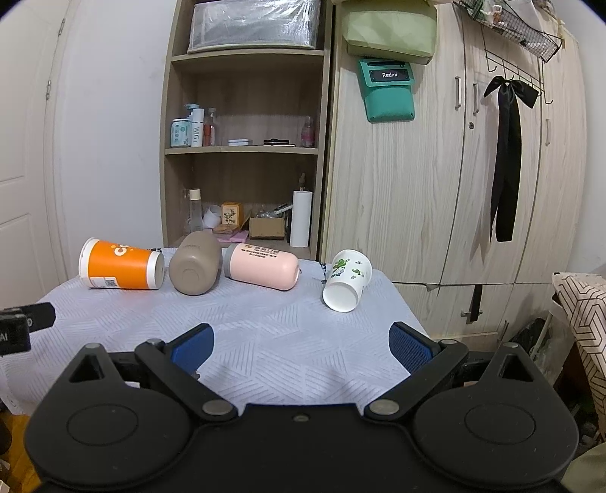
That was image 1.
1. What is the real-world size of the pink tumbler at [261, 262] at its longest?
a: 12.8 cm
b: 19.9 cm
a
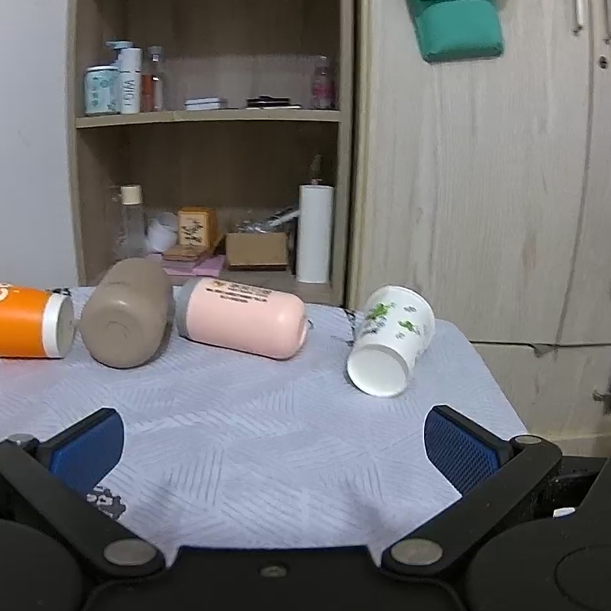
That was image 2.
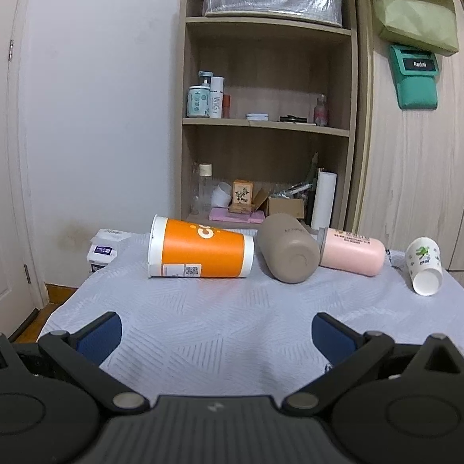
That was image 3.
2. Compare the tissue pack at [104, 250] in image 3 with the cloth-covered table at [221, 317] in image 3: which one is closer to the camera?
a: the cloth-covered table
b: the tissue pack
a
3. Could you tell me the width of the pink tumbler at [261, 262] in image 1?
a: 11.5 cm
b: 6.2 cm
b
